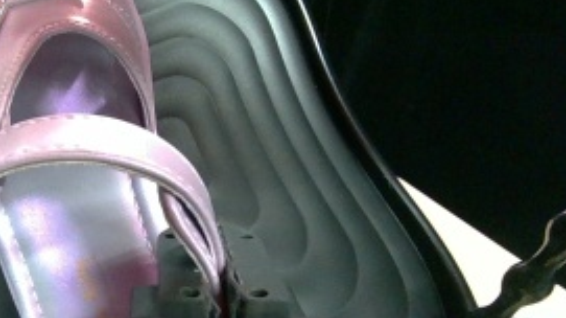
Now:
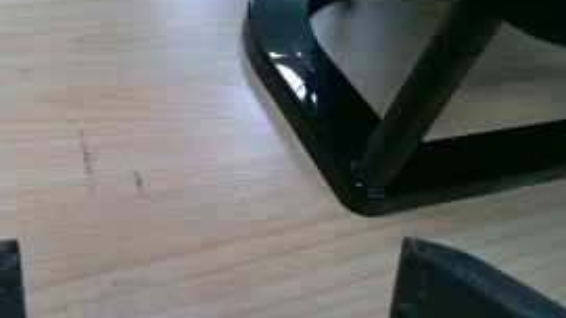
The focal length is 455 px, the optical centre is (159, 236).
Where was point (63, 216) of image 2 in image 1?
out of view
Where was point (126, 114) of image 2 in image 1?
out of view
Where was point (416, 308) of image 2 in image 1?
on the gripper
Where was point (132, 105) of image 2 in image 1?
out of view
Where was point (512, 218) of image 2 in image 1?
out of view
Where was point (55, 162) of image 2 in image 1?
out of view
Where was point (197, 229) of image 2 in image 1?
out of view
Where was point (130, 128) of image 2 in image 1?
out of view
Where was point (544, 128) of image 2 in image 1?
out of view
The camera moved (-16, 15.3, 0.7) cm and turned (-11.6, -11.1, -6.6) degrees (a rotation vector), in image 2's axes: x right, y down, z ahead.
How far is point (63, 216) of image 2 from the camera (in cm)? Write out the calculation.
Match in image 1: out of view, so can't triangulate
Depth: about 19.3 cm
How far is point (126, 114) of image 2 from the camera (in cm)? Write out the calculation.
Match in image 1: out of view, so can't triangulate
Depth: about 23.6 cm
